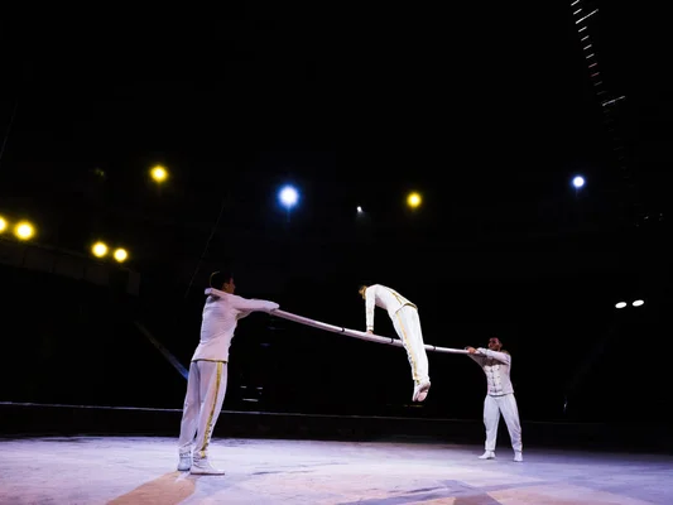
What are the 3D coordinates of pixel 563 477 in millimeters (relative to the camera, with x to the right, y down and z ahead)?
(2419, 2396, 5632)

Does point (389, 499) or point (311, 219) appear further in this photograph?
point (311, 219)

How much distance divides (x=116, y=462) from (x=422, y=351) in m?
3.69

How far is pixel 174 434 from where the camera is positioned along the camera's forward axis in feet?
34.4

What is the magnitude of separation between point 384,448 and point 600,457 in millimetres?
3526

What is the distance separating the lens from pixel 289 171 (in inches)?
695

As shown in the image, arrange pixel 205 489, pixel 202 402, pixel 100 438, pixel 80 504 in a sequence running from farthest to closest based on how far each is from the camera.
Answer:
1. pixel 100 438
2. pixel 202 402
3. pixel 205 489
4. pixel 80 504

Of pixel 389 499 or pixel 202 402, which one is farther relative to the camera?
pixel 202 402

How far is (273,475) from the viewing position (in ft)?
16.8

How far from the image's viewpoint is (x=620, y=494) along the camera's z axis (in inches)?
177

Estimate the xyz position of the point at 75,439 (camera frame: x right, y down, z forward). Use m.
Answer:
(-4.03, 2.89, 8.37)

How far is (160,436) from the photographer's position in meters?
10.1

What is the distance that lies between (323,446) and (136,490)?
589 cm

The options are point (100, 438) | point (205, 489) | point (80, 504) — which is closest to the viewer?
point (80, 504)

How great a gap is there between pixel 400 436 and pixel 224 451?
5866 millimetres

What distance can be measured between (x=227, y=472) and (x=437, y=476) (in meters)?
2.09

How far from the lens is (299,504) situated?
141 inches

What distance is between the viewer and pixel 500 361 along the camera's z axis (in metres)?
8.63

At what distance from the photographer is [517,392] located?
1532 cm

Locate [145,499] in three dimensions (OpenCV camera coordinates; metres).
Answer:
(-1.27, 1.65, 3.62)

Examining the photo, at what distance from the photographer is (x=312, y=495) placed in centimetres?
396

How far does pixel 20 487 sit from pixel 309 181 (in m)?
14.8
